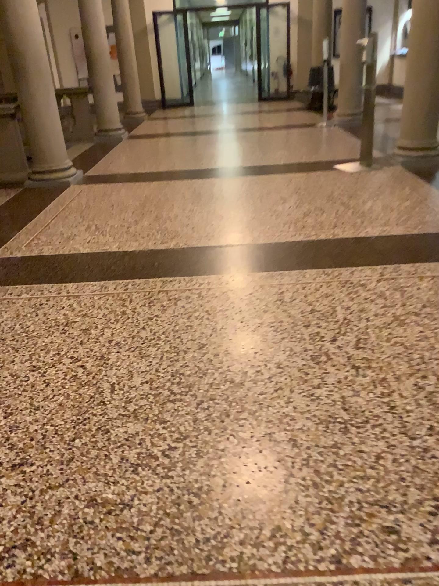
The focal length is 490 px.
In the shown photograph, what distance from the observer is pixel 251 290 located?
9.24 feet

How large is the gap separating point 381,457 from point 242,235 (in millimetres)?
2269

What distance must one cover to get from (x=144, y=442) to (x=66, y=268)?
6.16ft

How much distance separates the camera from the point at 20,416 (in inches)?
76.6

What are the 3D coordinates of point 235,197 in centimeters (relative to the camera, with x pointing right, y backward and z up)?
(16, -457, 84)

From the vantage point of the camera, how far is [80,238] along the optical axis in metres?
3.86

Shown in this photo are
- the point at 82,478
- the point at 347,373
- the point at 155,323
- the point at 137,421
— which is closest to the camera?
the point at 82,478

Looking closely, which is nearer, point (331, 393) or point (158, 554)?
point (158, 554)

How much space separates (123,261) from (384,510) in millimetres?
2397

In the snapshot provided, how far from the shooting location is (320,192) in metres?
4.52

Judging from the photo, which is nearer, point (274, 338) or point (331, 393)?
point (331, 393)

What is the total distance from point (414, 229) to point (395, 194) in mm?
920

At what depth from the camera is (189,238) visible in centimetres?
369

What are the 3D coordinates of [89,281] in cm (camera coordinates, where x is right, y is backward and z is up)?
(-83, -311, 3)

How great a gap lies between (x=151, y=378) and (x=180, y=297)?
0.75 meters

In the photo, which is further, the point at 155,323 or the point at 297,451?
the point at 155,323

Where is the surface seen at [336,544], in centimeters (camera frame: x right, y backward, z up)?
(33, -136, -72)

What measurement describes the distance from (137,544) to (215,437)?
476 mm

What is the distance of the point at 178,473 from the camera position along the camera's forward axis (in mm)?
1630

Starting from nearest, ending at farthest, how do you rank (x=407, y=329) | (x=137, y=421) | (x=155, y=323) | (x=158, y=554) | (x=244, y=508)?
(x=158, y=554) → (x=244, y=508) → (x=137, y=421) → (x=407, y=329) → (x=155, y=323)

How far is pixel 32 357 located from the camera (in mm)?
2342

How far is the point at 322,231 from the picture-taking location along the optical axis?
3.64 meters

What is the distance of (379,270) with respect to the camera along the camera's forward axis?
297 cm
